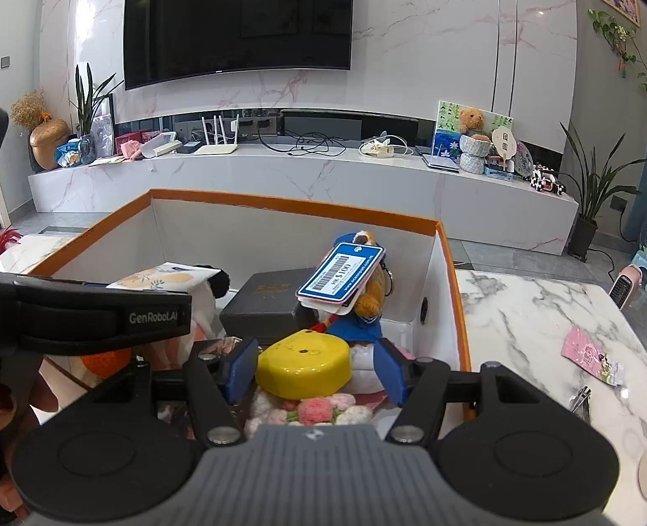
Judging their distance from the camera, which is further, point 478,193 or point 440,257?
point 478,193

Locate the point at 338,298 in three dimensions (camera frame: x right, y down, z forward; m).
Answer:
(0.009, 0.021, 0.182)

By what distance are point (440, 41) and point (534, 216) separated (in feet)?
3.030

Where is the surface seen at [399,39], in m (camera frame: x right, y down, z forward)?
(0.348, -1.015, 1.122)

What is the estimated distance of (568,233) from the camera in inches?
48.24

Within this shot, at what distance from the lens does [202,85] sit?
4.373 ft

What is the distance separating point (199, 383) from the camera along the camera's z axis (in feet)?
0.255

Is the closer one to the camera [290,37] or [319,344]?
[319,344]

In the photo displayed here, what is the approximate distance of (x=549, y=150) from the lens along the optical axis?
4.140 feet

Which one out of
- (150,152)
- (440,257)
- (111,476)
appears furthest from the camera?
(150,152)

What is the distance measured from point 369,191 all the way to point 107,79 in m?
1.636

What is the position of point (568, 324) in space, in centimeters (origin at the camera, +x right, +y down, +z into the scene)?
(31.5, 7.6, 30.4)

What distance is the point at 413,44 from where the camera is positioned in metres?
1.126

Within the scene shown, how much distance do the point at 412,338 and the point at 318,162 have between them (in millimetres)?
1090

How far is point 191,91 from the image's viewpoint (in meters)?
1.356

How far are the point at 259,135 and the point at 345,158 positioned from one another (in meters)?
0.475

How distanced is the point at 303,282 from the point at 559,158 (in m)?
1.742

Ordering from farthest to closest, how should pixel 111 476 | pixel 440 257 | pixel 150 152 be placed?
1. pixel 150 152
2. pixel 440 257
3. pixel 111 476

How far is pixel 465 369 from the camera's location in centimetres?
12.1

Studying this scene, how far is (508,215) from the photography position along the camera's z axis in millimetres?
1243

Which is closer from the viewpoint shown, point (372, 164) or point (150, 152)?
point (372, 164)

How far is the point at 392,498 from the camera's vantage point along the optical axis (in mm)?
38

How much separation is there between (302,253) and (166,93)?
5.380ft
